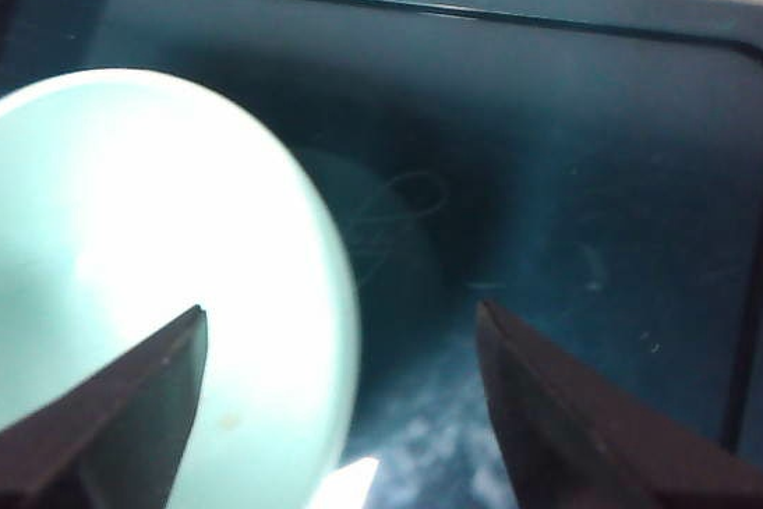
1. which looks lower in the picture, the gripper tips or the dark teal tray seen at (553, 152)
The gripper tips are lower in the picture.
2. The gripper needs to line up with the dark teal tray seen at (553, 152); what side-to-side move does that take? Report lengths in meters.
Around 0.055 meters right.
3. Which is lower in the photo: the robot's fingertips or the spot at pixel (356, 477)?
In the photo, the spot at pixel (356, 477) appears lower than the robot's fingertips.
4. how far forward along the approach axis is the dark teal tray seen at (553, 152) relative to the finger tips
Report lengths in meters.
0.052 meters from the fingertips.
